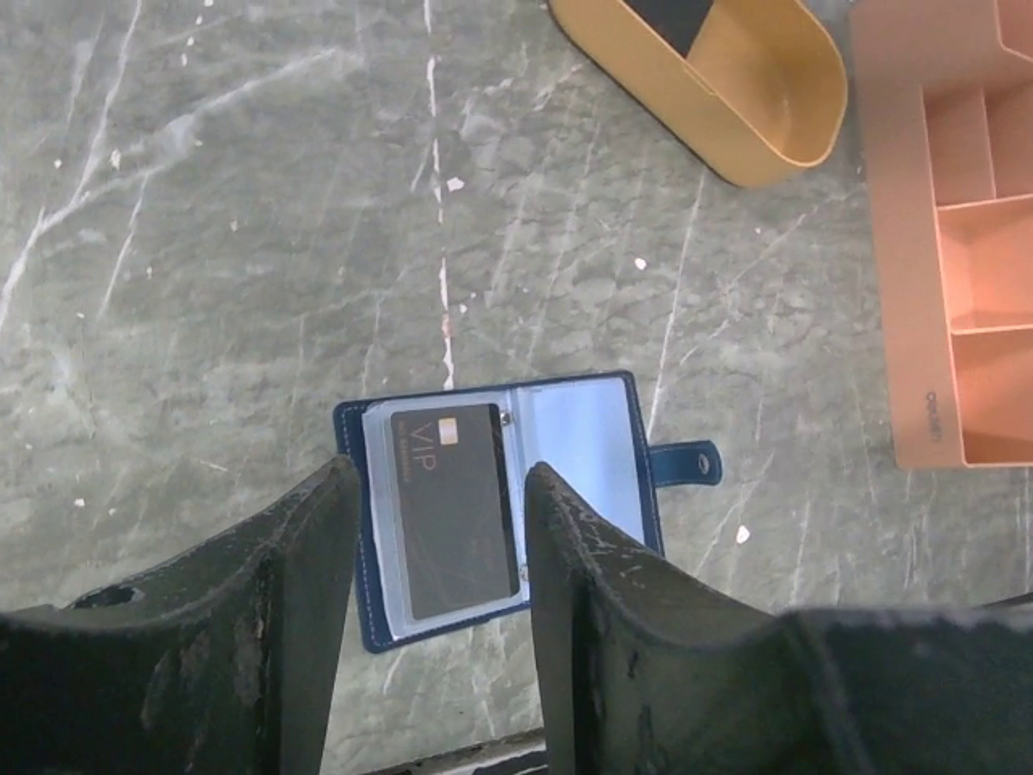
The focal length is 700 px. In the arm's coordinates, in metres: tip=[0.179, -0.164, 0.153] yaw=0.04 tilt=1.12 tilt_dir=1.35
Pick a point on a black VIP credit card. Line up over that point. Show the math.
Black VIP credit card: at (449, 439)
Going straight down, the gripper lands at: (282, 487)
Offset right in the picture ≈ 0.067 m
Offset up in the picture ≈ 0.021 m
Picture right, in the arm's axes = (cos(yaw), sin(yaw)) = (cos(0.04), sin(0.04)) = (0.999, 0.040)
Picture up, in the arm's axes = (-sin(yaw), cos(yaw)) = (-0.040, 0.999)
Move = offset right × picture right + offset up × picture up = 0.067 × (0.999, 0.040) + 0.021 × (-0.040, 0.999) = (0.066, 0.024) m
Target = tip + move = (0.179, -0.164) + (0.066, 0.024) = (0.245, -0.140) m
Distance to move = √(0.066² + 0.024²) = 0.070 m
Already lined up (within 0.02 m)? 0.070 ≥ 0.02, so no
